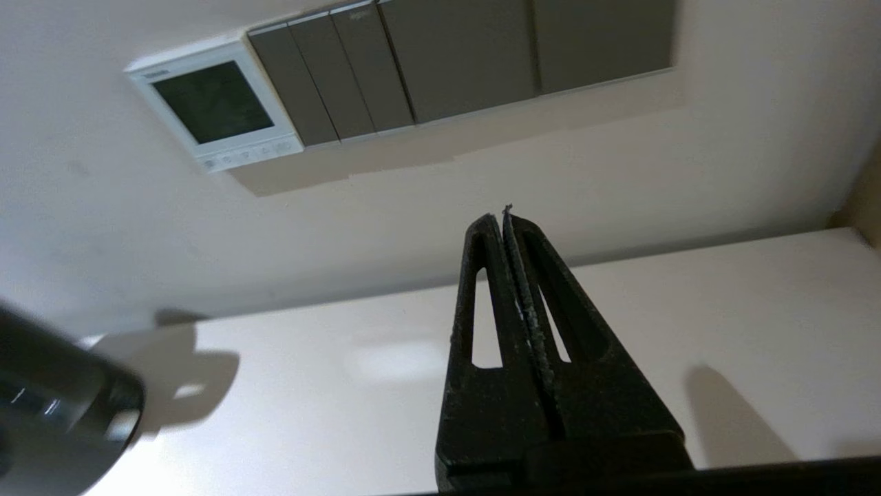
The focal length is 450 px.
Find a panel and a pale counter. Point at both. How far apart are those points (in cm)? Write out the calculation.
Panel: at (213, 104), depth ≈ 30.9 cm
Pale counter: at (688, 330), depth ≈ 35.5 cm
Difference across the image ≈ 39.5 cm
Depth difference = 35.5 - 30.9 = 4.6 cm
Distance = sqrt(difference across the image^2 + depth difference^2) = sqrt(39.5^2 + 4.6^2) = 39.8 cm
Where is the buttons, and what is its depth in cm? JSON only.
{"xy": [248, 155], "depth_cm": 34.0}
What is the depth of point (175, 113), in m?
0.314
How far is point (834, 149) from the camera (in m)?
0.339
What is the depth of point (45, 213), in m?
0.416
